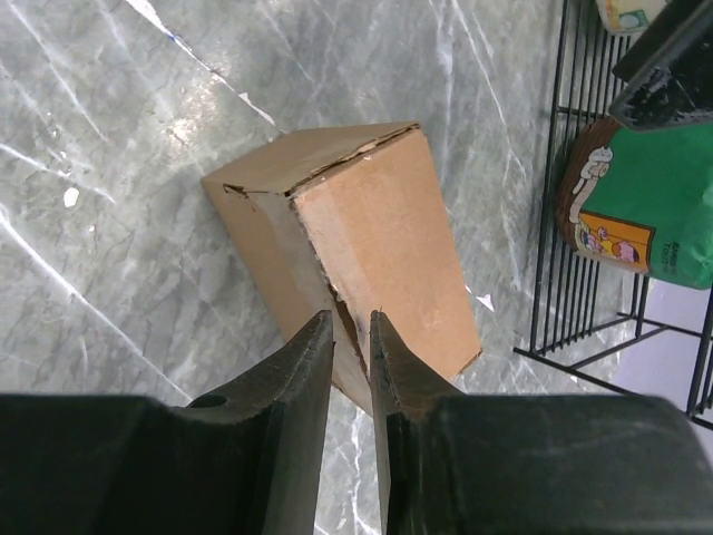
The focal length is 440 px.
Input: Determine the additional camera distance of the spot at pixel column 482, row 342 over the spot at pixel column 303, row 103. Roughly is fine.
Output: 0.13 m.
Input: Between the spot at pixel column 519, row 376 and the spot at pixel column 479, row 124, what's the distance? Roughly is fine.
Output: 0.24 m.
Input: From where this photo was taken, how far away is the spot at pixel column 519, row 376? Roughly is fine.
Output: 0.42 m.
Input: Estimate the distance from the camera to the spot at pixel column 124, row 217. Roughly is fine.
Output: 0.20 m.
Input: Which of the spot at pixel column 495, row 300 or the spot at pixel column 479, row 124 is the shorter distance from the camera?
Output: The spot at pixel column 479, row 124.
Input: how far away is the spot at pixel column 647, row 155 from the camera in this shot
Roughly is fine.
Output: 0.31 m.
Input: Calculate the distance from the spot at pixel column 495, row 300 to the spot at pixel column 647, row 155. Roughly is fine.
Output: 0.16 m.
